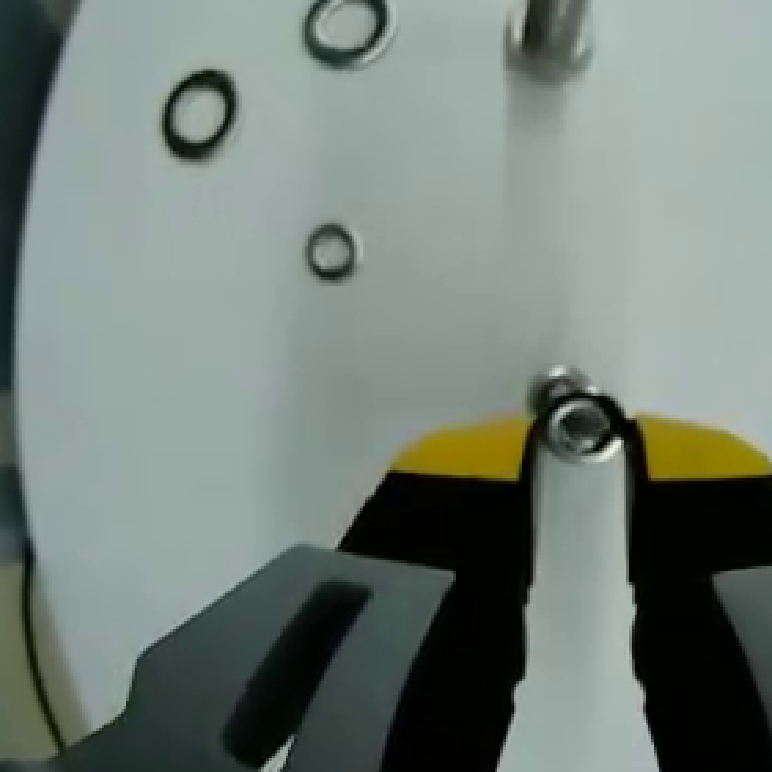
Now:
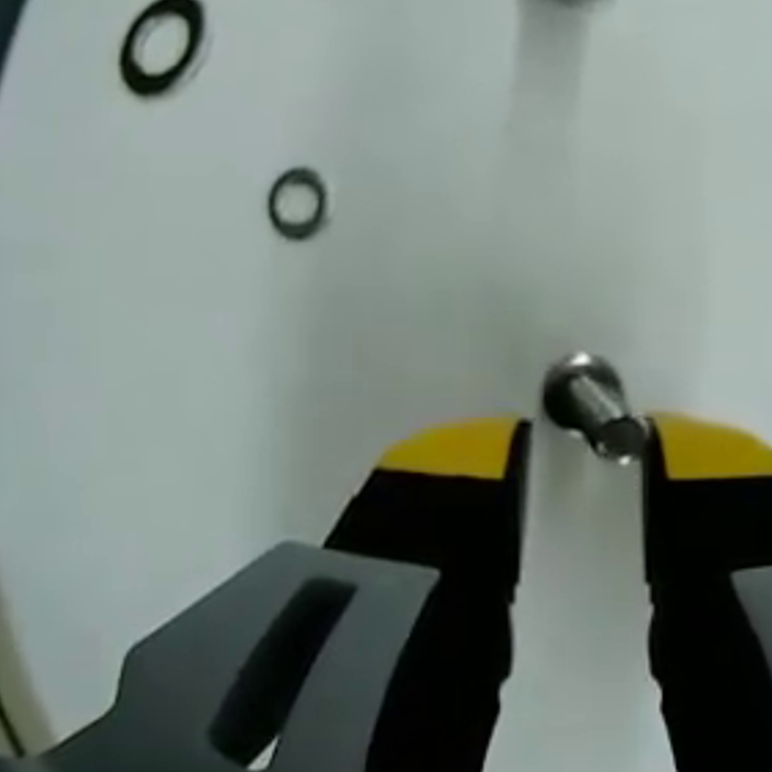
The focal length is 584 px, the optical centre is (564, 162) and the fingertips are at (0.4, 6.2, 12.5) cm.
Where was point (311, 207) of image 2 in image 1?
[343, 255]
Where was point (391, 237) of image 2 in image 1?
[409, 277]
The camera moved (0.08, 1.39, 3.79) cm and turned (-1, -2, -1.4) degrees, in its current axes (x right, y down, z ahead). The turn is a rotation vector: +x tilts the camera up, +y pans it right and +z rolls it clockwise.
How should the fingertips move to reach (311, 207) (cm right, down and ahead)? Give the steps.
Same point in image 1: (343, 255)
Lens distortion: large, but it has little effect on this depth
With the camera's turn undone = (343, 255) rotated by (1, 2, 1.4) degrees = (364, 238)
Parallax in x = 364 - 311 = 53 px
Pixels from centre = 364 - 564 = -200 px
Depth = (focal length * move right - pixels from centre * move ahead) / parallax = (584 * 0.08 - (-200) * 3.79) / 53 = (46.72 - (-758)) / 53 = 804.72 / 53 = 15.2 cm
Right of the camera: about -7.1 cm
Down from the camera: about 1.2 cm
Offset = (right, down, depth) - fingertips = (-7.1, 1.2, 15.2) - (0.4, 6.2, 12.5) = (-7.5, -5.0, 2.7) cm
Is that point where the fingertips would close? no
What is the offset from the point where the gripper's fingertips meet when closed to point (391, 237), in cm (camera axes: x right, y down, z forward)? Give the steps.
Same point in image 1: (409, 277)
Lens distortion: small
With the camera's turn undone = (409, 277) rotated by (1, 2, 1.4) degrees = (428, 262)
Parallax in x = 428 - 391 = 37 px
Pixels from centre = 428 - 564 = -136 px
Depth = (focal length * move right - pixels from centre * move ahead) / parallax = (584 * 0.08 - (-136) * 3.79) / 37 = (46.72 - (-515.44)) / 37 = 562.16 / 37 = 15.2 cm
Right of the camera: about -4.7 cm
Down from the camera: about 2.0 cm
Offset = (right, down, depth) - fingertips = (-4.7, 2.0, 15.2) - (0.4, 6.2, 12.5) = (-5.1, -4.2, 2.7) cm
Is that point where the fingertips would close? no
